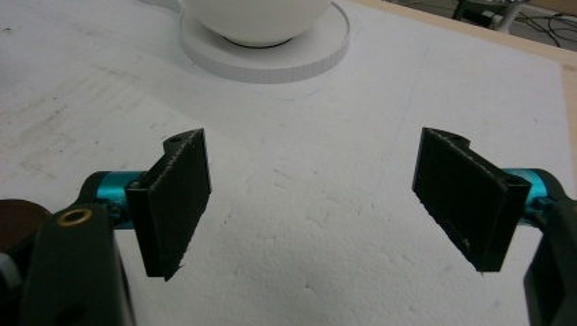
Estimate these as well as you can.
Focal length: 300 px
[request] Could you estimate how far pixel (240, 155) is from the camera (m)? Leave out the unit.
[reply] 0.201
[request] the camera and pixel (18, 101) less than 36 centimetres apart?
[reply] Yep
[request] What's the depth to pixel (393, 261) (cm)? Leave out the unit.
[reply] 16.1
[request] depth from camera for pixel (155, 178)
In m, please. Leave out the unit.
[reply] 0.073
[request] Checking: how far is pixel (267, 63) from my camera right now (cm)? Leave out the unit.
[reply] 24.7
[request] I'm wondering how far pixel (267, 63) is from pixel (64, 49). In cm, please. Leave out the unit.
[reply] 18.8
